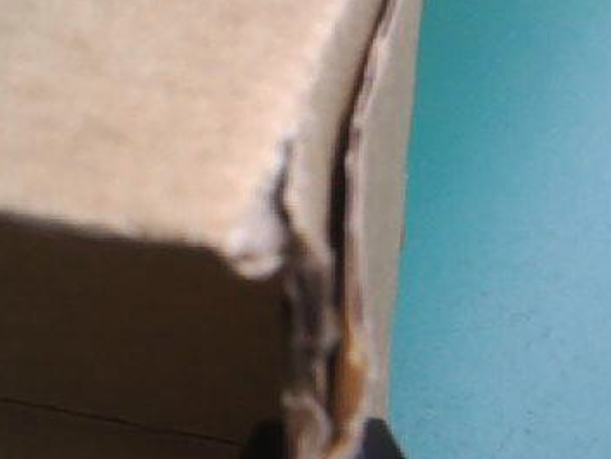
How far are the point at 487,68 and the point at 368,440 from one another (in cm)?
29.2

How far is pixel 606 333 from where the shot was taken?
0.290 meters

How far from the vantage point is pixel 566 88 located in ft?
1.197

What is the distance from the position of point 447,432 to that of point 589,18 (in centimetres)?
21.9

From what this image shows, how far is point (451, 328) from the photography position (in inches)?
11.56

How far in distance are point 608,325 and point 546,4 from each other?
17.5 centimetres

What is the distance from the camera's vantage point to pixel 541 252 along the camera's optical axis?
0.312 meters

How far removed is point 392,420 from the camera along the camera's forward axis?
0.273 m

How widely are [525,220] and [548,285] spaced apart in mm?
30

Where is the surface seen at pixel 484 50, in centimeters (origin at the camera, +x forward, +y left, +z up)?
(38.2, -7.9, 7.9)

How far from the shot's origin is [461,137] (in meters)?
0.350

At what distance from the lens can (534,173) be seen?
1.103 ft

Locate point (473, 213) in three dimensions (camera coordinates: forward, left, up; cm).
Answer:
(32.5, -6.4, 0.6)

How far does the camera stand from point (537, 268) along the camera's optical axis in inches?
12.13

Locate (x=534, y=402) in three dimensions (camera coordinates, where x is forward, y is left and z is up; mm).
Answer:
(275, -74, -56)

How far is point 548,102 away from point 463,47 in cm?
4.8

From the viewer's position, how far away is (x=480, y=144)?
0.347m
